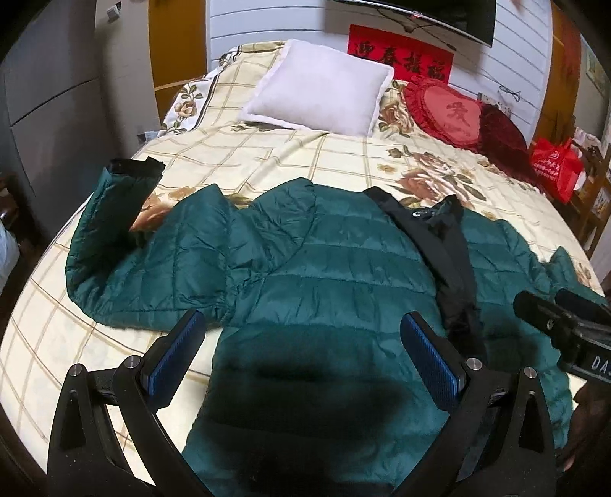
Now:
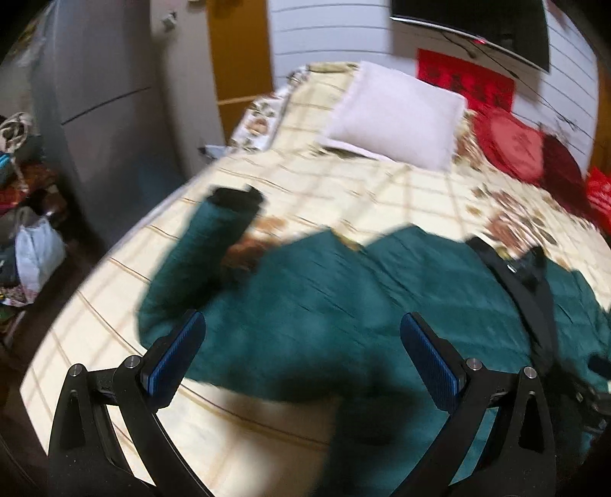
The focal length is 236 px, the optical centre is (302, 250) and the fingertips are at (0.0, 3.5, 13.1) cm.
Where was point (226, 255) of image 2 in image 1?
[137, 220]
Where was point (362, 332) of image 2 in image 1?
[229, 266]
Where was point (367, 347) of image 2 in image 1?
[232, 278]
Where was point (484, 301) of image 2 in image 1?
[377, 243]
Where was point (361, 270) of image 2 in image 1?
[237, 217]
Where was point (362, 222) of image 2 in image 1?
[262, 182]
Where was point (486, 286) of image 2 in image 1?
[380, 230]
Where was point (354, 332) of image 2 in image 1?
[223, 267]
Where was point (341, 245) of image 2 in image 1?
[220, 197]
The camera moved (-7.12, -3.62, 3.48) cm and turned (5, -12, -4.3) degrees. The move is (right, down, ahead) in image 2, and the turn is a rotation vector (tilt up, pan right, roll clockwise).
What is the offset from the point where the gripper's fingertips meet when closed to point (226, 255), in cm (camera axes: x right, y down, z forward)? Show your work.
In image 1: (137, 220)
Lens distortion: too large to triangulate
Depth ≈ 23.1 cm
Right of the camera ≈ -7.7 cm
Down from the camera ≈ 0.5 cm
From the fingertips = (right, down, depth) - fingertips = (-7.7, 0.5, 23.1) - (0.0, 3.5, 13.1) = (-7.7, -3.0, 10.0) cm
Between the fingers? no
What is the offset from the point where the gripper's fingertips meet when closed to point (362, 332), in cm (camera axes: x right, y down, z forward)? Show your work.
In image 1: (229, 266)
Lens distortion: small
Without the rotation = (229, 266) rotated by (-5, 12, 4.3) degrees = (278, 282)
Shift in x = 278 - 362 = -84 px
Pixels from centre = 278 - 302 = -24 px
Depth = (focal length * move right - pixels from centre * move ahead) / shift = (236 * (-7.12) - (-24) * 3.48) / (-84) = (-1680.32 - (-83.52)) / (-84) = -1596.8 / (-84) = 19.0 cm
Right of the camera ≈ 5.1 cm
Down from the camera ≈ 7.1 cm
From the fingertips = (right, down, depth) - fingertips = (5.1, 7.1, 19.0) - (0.0, 3.5, 13.1) = (5.1, 3.6, 5.9) cm
Between the fingers? no
